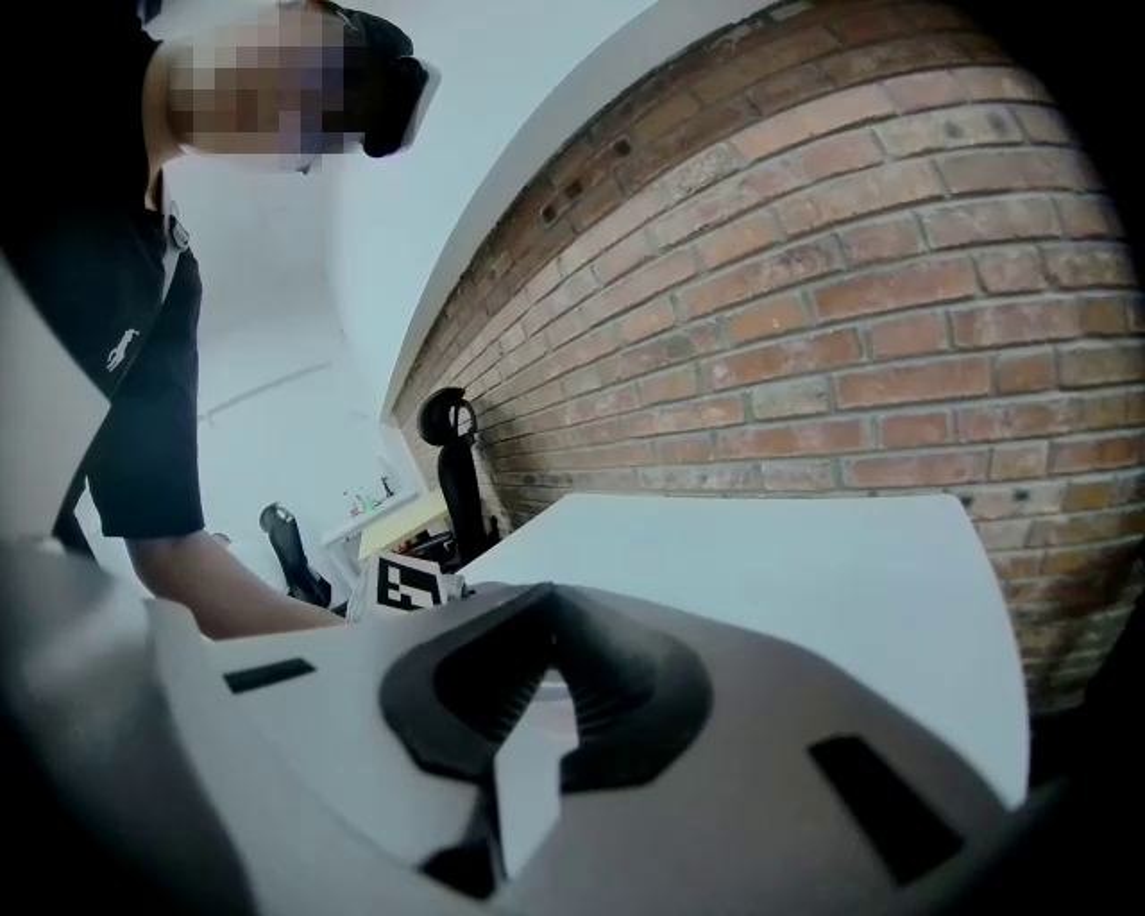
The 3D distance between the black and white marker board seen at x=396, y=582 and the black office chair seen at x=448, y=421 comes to 66.2 cm.
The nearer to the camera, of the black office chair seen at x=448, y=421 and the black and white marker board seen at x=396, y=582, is the black and white marker board.
